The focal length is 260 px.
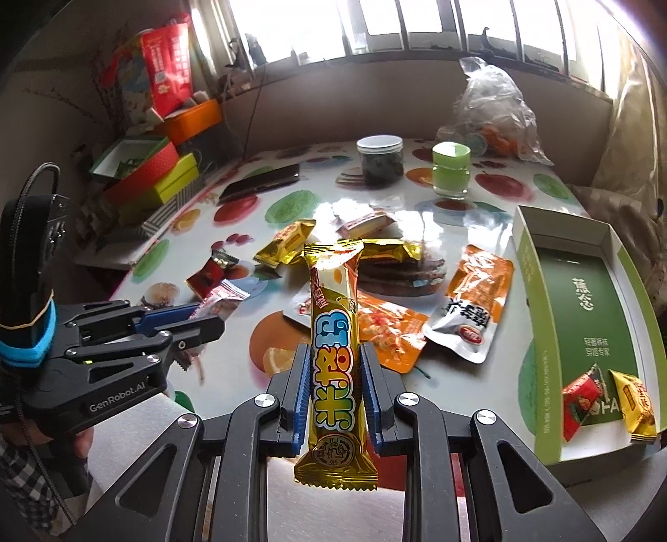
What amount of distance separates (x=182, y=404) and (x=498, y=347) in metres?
0.265

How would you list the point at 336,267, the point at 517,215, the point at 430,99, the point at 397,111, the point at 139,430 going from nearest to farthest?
the point at 336,267 < the point at 139,430 < the point at 517,215 < the point at 430,99 < the point at 397,111

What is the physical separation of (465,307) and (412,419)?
0.459 ft

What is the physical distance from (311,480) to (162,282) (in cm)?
33.4

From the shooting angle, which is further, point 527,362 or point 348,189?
point 348,189

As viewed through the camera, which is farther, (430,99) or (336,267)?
(430,99)

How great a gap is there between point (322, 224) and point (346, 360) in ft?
0.763

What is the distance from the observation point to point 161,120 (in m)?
0.442

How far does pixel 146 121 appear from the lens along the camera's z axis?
1.450 feet

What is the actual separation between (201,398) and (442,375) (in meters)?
0.192

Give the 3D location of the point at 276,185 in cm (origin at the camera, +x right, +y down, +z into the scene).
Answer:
(-10.0, -17.5, 42.6)

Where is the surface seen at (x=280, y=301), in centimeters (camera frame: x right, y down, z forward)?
(-4.9, 1.6, 23.8)

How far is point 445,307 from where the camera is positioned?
0.189m

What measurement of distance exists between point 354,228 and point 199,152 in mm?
575

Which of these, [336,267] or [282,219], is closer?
[336,267]

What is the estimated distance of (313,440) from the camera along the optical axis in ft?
0.305

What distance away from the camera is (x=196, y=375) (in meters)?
0.199

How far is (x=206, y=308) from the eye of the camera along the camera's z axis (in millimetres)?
166

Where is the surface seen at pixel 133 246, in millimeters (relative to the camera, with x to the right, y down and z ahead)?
(-455, -86, 452)

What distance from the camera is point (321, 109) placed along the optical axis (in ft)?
1.754

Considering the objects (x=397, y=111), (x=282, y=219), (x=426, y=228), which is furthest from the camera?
(x=397, y=111)

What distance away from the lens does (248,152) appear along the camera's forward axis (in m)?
0.640

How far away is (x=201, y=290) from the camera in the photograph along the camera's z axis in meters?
0.263
